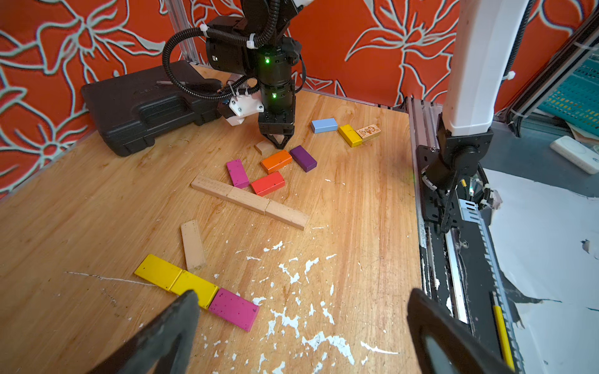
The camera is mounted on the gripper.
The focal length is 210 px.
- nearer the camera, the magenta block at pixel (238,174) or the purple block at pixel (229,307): the purple block
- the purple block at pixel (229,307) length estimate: 2.5 in
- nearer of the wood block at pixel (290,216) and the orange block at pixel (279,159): the wood block
